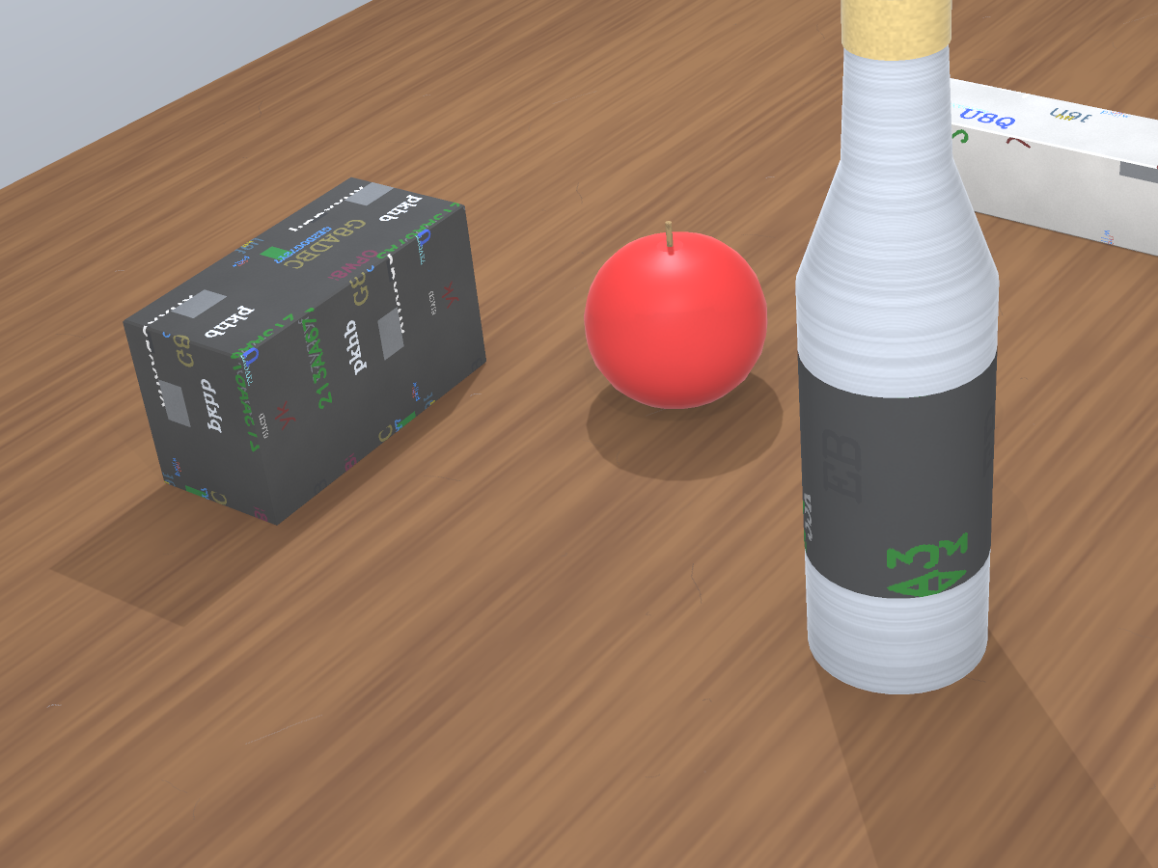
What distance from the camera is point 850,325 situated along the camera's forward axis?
0.551 meters

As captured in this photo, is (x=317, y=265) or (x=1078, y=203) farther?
(x=1078, y=203)

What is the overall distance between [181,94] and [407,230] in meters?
0.469

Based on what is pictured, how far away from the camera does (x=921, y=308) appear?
21.45 inches

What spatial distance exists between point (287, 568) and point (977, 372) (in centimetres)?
27.8

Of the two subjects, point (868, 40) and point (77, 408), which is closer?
point (868, 40)

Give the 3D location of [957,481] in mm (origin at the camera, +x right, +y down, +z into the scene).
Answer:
(115, 14, 580)

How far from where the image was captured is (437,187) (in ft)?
3.175

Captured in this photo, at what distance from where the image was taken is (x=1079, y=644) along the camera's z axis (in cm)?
63.5

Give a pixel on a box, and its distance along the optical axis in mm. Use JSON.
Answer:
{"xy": [308, 346], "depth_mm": 721}

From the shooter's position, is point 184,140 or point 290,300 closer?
point 290,300

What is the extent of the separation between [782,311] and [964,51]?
0.293 metres

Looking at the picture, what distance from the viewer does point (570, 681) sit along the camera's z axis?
64.3 centimetres

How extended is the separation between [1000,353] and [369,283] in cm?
26.1

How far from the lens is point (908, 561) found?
23.31 inches

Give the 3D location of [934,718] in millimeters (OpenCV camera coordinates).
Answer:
(114, 91, 612)

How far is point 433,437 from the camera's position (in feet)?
2.545

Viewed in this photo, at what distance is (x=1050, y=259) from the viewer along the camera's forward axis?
2.786 feet
